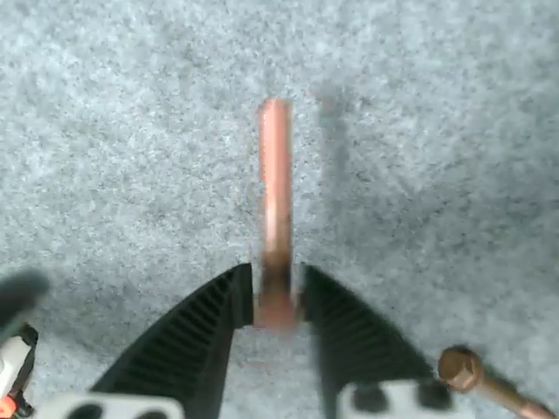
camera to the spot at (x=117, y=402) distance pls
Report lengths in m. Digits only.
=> 0.073
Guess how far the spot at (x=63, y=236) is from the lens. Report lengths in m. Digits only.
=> 0.174
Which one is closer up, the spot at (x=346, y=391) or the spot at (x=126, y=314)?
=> spot at (x=346, y=391)
